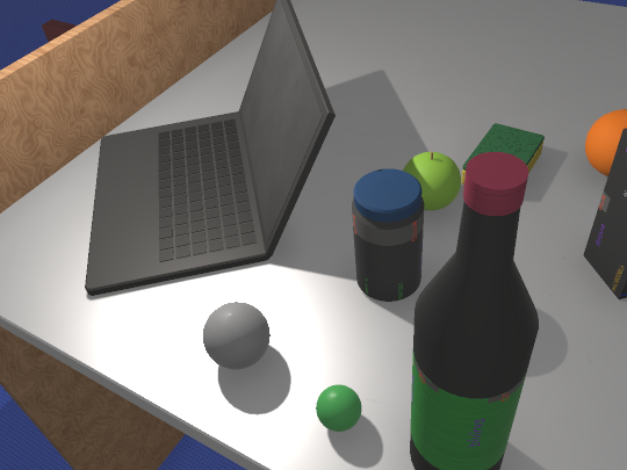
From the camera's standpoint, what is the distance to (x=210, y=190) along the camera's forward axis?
77.2cm

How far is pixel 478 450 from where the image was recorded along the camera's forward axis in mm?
426

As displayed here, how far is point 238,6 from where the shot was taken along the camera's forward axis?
107.9 centimetres

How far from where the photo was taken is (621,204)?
56.4cm

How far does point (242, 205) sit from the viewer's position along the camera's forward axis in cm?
74.5

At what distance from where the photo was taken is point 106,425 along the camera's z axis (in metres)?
1.118

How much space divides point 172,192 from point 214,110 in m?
0.205

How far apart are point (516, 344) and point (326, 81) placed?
2.259 feet

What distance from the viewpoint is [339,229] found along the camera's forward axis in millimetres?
717

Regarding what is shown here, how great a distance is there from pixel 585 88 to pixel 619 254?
0.385m

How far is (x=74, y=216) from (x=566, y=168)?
2.043 feet

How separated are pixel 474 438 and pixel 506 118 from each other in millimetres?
549

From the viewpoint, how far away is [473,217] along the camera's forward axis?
0.309m

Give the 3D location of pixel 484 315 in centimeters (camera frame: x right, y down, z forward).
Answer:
(9.6, 4.5, 34.0)

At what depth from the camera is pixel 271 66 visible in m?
0.776

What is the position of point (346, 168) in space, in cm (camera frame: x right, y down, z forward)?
(4.3, -8.7, 79.8)

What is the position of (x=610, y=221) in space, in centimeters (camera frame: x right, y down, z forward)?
(28.8, -1.4, 58.7)

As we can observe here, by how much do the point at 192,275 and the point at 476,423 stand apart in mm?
384
